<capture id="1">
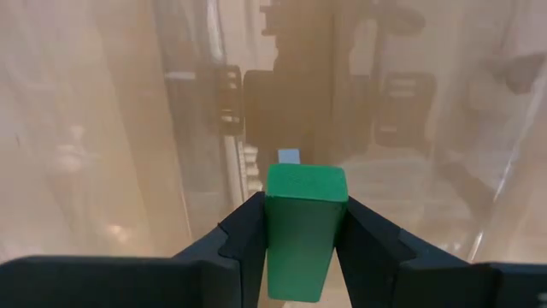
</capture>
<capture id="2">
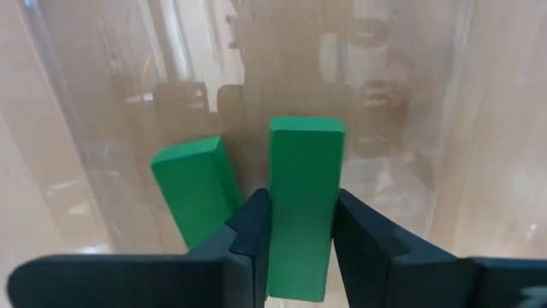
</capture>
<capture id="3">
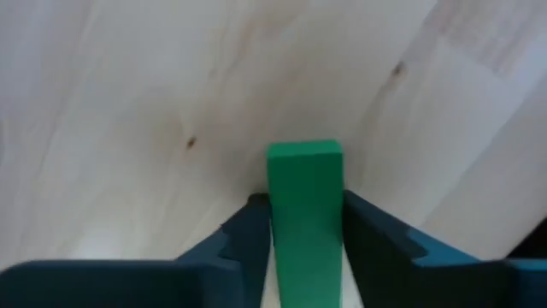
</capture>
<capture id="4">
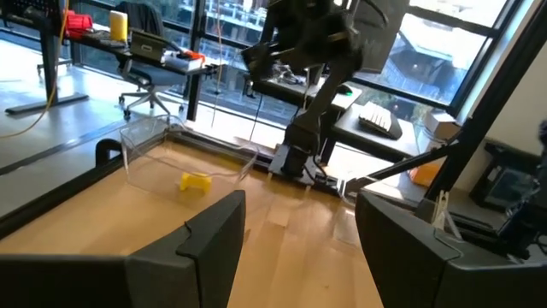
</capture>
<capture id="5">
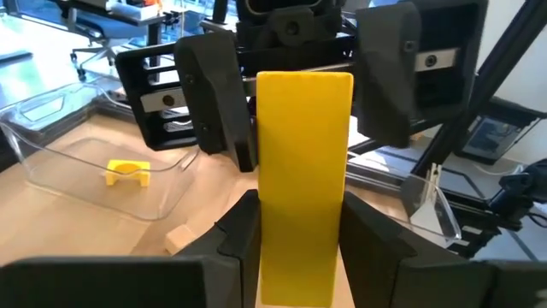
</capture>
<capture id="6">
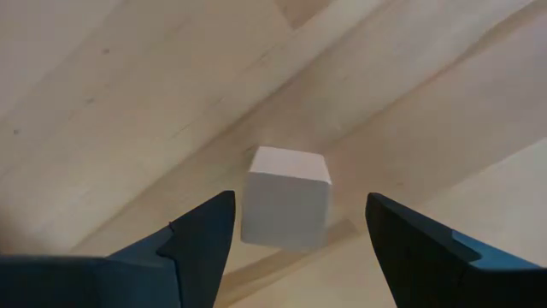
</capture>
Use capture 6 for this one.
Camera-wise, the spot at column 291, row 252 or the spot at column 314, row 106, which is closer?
the spot at column 314, row 106
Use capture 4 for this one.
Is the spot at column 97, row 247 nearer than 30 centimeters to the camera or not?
no
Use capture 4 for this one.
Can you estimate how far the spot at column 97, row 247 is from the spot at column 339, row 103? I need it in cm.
98.0 centimeters
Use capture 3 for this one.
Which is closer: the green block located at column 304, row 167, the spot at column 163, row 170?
the green block located at column 304, row 167
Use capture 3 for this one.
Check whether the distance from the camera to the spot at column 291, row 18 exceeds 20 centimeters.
no
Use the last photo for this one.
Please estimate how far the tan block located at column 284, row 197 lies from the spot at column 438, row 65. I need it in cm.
8.1 centimeters
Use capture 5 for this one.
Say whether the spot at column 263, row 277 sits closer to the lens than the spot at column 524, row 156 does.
yes
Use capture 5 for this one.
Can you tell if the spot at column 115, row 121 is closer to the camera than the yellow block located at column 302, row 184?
no
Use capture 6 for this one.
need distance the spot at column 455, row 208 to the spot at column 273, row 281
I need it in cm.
9.3 centimeters
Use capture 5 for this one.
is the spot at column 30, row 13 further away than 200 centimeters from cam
yes
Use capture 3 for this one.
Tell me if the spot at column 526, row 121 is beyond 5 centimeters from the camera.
yes
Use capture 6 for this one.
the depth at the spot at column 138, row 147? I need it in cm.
11.7 centimeters
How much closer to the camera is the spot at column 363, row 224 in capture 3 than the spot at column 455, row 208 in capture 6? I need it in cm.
4.8 centimeters
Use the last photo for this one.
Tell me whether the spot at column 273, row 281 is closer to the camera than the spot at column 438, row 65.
no
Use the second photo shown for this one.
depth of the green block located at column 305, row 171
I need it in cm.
8.9 centimeters
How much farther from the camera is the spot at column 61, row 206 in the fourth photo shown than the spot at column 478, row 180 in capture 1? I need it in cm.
34.4 centimeters
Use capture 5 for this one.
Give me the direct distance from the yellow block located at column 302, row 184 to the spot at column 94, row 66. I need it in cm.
351.4 centimeters
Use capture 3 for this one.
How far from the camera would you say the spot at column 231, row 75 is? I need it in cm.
10.2 centimeters
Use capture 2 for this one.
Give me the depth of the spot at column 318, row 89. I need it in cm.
11.0 centimeters
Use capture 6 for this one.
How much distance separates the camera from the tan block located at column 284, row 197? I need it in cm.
9.4 centimeters
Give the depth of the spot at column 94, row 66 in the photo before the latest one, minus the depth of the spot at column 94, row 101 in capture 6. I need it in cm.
276.3 centimeters
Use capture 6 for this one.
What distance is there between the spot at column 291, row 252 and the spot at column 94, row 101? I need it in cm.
10.9 centimeters
